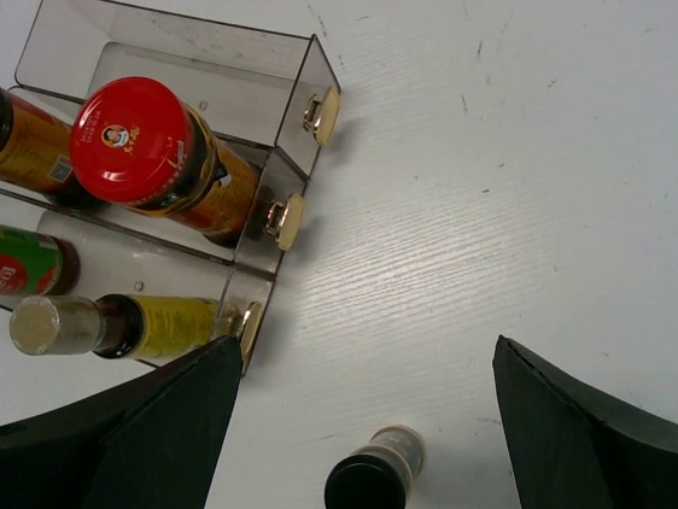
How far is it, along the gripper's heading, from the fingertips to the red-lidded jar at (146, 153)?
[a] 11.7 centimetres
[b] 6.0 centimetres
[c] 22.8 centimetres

[a]

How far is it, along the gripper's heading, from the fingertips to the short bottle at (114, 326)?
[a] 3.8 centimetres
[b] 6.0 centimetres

[b]

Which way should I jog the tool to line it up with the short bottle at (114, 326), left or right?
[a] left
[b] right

[a]

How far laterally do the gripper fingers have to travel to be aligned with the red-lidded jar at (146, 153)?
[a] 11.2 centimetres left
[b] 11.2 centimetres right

[a]

